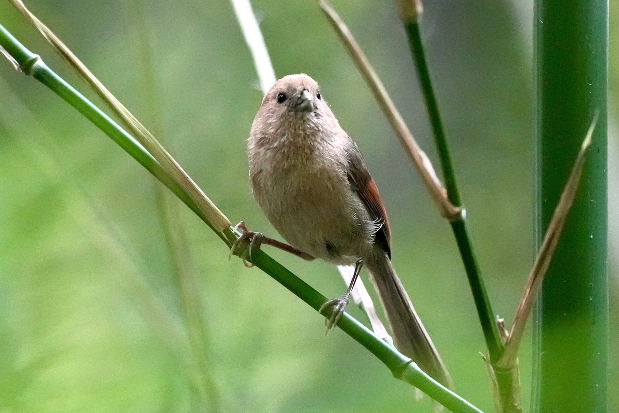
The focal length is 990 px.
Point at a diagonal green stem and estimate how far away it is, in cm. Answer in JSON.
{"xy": [455, 198], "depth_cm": 30.2}
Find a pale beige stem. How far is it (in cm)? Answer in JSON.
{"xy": [544, 257], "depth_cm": 29.8}
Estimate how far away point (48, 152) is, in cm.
34.1
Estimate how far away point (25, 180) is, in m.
0.34
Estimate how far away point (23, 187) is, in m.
0.34
